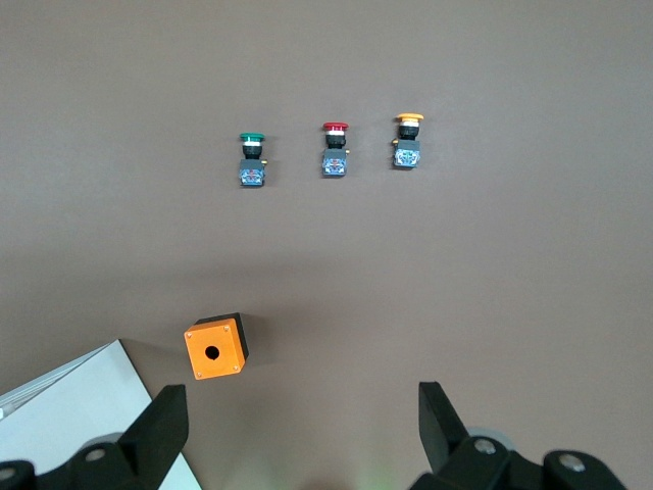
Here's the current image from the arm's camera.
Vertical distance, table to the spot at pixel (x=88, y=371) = 0.109 meters
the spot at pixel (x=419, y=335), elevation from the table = 0.000 meters
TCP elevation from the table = 0.475 meters
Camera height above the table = 0.629 meters
